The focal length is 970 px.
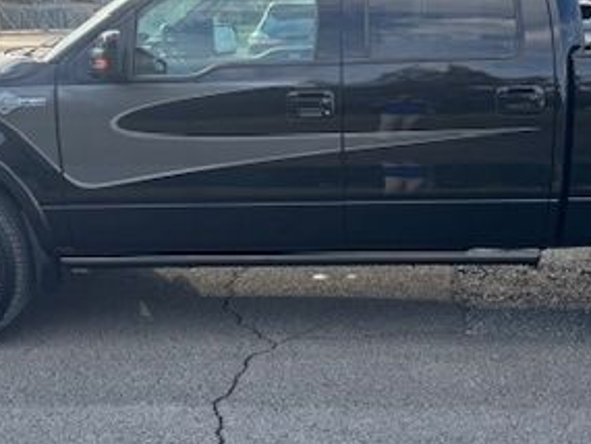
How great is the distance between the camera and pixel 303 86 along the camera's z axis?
454cm

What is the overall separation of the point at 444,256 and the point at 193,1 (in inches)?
68.0

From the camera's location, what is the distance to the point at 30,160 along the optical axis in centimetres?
476

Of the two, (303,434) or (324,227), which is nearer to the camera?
(303,434)

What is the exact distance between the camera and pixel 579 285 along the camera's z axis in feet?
18.5

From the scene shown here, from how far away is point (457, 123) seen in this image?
4507mm

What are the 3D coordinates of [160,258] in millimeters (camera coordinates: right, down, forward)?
(-653, 173, 4863)

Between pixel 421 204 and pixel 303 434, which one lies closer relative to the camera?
pixel 303 434

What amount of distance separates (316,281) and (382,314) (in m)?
0.69

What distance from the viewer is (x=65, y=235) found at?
4.86 meters

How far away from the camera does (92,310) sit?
550 cm

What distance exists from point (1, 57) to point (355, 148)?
2.13m

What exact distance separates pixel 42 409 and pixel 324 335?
142 centimetres

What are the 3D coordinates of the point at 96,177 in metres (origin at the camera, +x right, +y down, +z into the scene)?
(-0.94, -0.22, 4.74)

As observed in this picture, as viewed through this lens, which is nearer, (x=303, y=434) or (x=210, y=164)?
(x=303, y=434)

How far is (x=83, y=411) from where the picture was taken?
4192mm

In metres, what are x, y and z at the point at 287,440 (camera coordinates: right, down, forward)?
(-0.03, 0.84, 3.85)

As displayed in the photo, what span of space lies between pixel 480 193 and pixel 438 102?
0.49 meters

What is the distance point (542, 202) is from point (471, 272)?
54.2 inches

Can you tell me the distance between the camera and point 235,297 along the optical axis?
561 cm

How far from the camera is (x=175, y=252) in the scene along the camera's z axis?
16.0ft
